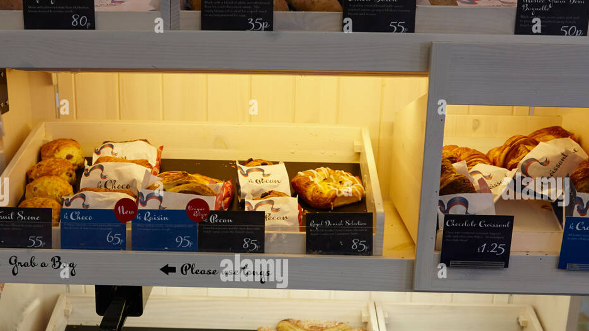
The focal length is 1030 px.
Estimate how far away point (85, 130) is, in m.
1.736
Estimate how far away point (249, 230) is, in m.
1.470
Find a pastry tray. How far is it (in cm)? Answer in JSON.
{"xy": [220, 160], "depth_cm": 174.8}
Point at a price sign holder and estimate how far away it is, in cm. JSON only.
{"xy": [477, 241], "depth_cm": 142.8}
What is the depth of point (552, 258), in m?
1.437
